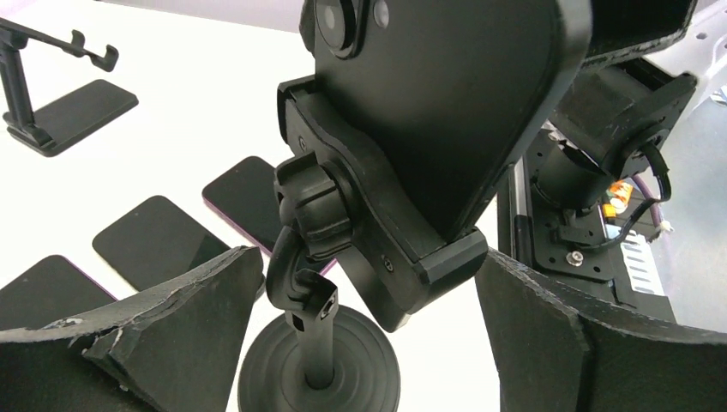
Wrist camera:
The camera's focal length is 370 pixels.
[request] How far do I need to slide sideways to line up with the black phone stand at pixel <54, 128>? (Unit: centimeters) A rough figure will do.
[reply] From here, 34 centimeters to the left.
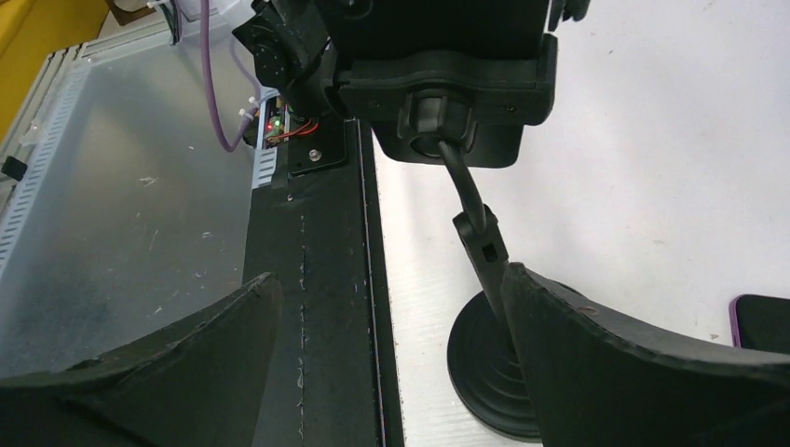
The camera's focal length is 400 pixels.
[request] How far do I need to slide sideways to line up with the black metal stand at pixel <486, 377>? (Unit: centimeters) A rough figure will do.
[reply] From here, 7 centimeters to the right.
